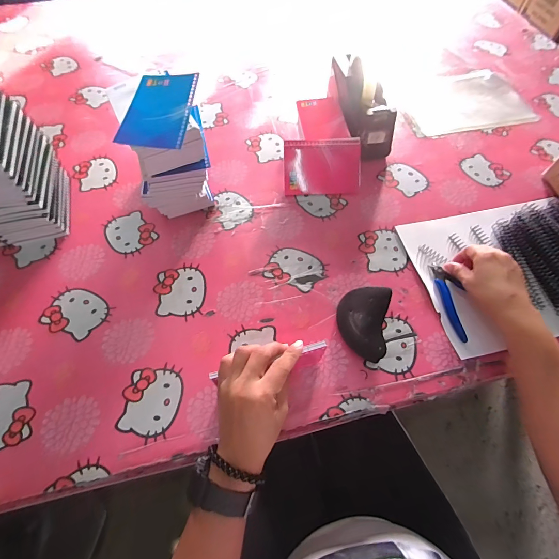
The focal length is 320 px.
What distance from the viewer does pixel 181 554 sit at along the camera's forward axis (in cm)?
29.7

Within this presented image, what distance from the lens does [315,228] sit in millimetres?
529

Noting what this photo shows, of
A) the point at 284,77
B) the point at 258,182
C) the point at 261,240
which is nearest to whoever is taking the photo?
the point at 261,240

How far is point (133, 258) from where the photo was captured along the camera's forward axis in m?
0.502

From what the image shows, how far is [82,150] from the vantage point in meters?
0.614

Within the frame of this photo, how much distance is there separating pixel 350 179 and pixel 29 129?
0.500 m

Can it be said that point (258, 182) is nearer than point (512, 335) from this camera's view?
No

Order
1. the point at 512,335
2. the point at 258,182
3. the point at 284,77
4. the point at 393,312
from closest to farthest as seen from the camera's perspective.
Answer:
1. the point at 512,335
2. the point at 393,312
3. the point at 258,182
4. the point at 284,77

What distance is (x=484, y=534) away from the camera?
106.3 cm

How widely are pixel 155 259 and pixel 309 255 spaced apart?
0.240 meters

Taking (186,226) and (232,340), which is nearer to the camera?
(232,340)

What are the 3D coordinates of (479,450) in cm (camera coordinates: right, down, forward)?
(69.9, 59.6, 112.1)

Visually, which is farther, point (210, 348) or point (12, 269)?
point (12, 269)

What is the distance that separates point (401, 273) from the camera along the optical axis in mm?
490

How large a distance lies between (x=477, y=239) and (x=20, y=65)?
41.03 inches

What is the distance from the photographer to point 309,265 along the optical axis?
1.627 feet

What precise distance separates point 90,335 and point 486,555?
1373 mm

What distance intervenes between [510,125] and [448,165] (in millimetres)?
196

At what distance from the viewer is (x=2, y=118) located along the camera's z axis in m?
0.421

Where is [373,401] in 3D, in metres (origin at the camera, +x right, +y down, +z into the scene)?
(0.119, 0.154, 0.406)

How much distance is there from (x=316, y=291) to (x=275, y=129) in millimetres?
365

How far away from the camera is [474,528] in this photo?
1.073 m

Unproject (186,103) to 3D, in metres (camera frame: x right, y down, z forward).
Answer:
(-0.117, -0.222, 0.404)
